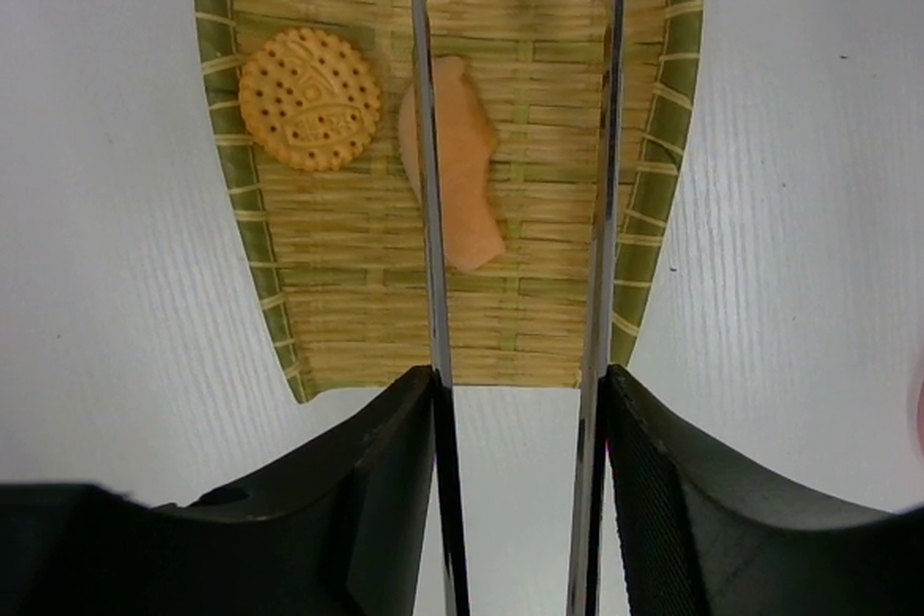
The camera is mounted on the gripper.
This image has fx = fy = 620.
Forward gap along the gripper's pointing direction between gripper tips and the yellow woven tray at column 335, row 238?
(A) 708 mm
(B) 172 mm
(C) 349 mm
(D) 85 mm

(D)

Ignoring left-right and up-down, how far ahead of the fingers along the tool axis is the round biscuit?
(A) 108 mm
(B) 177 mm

(A)

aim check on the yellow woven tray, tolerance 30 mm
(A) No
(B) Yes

(A)

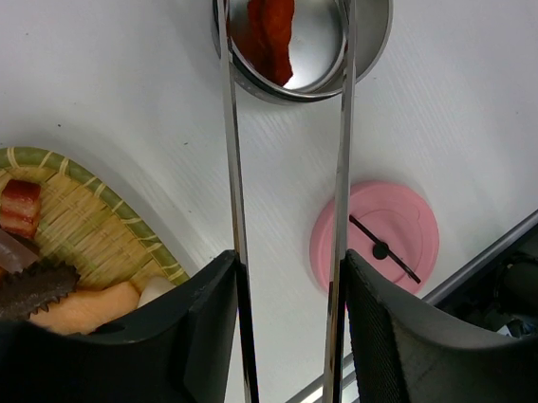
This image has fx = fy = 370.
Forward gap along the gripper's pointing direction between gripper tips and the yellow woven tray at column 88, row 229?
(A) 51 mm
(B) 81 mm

(B)

